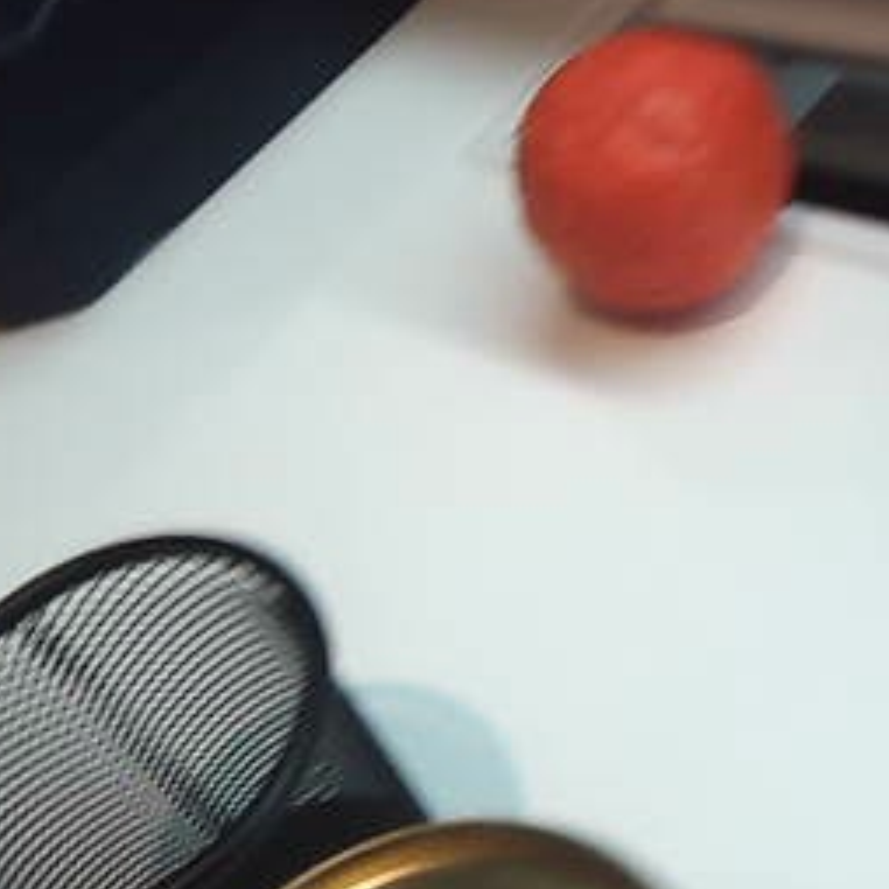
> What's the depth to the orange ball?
I'd estimate 15.8 inches.
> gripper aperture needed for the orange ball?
Best guess: 2.7 inches.
